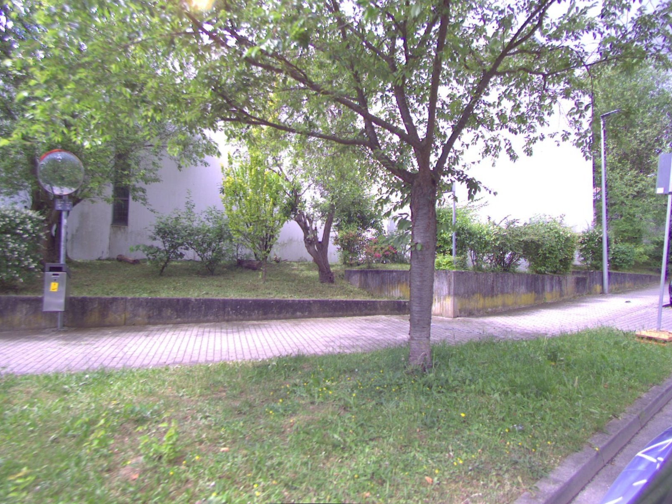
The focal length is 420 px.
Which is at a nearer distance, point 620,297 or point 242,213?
point 242,213

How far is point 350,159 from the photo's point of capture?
7.07 m

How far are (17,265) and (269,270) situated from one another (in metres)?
6.22

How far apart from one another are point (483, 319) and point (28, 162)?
33.5 ft

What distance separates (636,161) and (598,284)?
12169 mm

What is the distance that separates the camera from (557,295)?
12.8 m

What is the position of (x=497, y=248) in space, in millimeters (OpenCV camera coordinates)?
(3970, -74, 10499)

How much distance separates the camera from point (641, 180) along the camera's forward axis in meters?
20.3

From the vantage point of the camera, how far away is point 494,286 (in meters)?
10.3

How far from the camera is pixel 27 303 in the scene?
763 cm

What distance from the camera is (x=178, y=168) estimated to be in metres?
14.8

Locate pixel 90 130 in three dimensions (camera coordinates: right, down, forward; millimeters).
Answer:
(-2642, -1263, 4359)

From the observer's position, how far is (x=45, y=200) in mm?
9873

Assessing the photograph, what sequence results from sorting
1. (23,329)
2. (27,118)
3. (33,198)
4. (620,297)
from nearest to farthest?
(27,118) < (23,329) < (33,198) < (620,297)

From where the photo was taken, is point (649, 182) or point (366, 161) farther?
point (649, 182)

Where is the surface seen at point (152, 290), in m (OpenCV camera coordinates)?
(-4.07, 0.81, 9.05)

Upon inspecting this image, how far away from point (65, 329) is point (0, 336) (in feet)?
3.13

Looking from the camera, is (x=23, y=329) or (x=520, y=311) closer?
(x=23, y=329)

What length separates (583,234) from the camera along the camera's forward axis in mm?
15277

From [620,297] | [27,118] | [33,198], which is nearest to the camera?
[27,118]

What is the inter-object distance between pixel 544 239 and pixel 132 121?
1076 centimetres

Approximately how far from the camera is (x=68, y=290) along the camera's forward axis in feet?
24.6

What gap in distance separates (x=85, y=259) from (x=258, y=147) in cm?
1044
